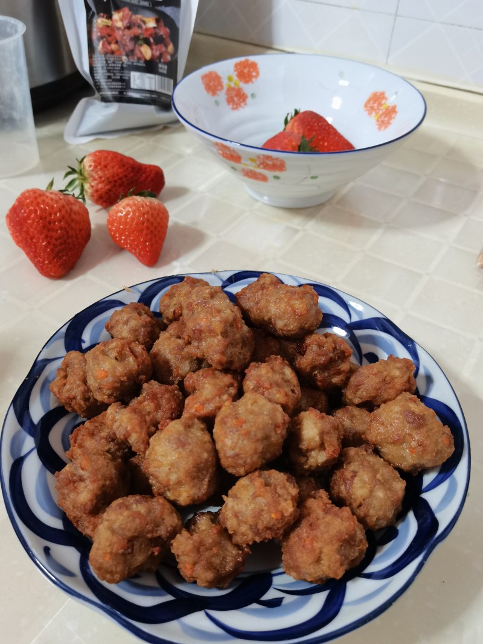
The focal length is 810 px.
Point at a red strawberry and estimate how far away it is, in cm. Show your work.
Position in the image: (113, 177)
Edge pixels: (64, 177), (163, 177)
Apparent span = 163 - 64 = 99 px
Actual span ≈ 6.3 cm
Depth = focal length × actual span / apparent span = 810 × 6.3 / 99 = 51.5 cm
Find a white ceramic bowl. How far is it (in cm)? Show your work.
Position in the image: (276, 94)
Edge pixels: (177, 117), (421, 121)
Apparent span = √((421 - 177)² + (121 - 117)²) = 244 px
Actual span ≈ 16.2 cm
Depth = focal length × actual span / apparent span = 810 × 16.2 / 244 = 53.8 cm
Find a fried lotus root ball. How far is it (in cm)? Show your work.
Position in the image: (322, 541)
Edge pixels: (299, 579), (344, 507)
Apparent span = √((344 - 299)² + (579 - 507)²) = 85 px
Actual span ≈ 3.4 cm
Depth = focal length × actual span / apparent span = 810 × 3.4 / 85 = 32.4 cm
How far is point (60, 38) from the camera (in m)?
0.581
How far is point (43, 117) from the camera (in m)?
0.625
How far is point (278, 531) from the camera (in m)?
0.328
